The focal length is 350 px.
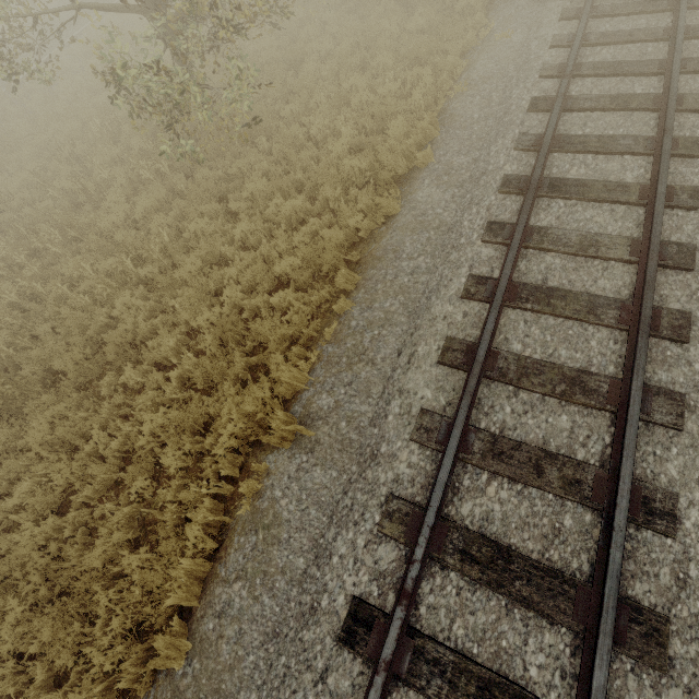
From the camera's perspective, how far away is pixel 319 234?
275 inches

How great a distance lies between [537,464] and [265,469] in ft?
10.8

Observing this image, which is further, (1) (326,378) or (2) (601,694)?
(1) (326,378)

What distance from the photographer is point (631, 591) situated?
307 cm

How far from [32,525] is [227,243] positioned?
18.8 ft

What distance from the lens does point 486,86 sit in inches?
281

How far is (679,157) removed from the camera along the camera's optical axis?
505 centimetres

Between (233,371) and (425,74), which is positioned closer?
(233,371)

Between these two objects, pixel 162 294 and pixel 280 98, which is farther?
pixel 280 98

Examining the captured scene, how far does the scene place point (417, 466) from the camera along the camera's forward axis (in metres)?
3.95

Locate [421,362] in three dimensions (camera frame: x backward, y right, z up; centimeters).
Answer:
(-454, 93, -16)

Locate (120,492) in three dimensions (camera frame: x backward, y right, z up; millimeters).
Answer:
(-5453, -3570, -2224)

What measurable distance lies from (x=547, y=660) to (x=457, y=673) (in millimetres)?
780

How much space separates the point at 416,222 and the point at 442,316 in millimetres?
2026

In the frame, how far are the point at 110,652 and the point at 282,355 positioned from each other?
13.4ft

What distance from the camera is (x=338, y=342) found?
17.2 feet

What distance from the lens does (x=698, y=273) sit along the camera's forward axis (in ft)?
13.8

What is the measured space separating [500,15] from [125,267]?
10.5m

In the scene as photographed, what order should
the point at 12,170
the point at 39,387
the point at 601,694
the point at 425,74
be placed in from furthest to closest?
the point at 12,170, the point at 425,74, the point at 39,387, the point at 601,694

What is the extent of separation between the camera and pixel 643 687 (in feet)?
9.18

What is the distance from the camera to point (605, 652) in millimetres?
2771

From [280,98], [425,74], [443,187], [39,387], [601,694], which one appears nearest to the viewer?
[601,694]

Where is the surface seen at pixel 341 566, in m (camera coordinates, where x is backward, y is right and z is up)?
(-3.69, -0.09, -2.29)
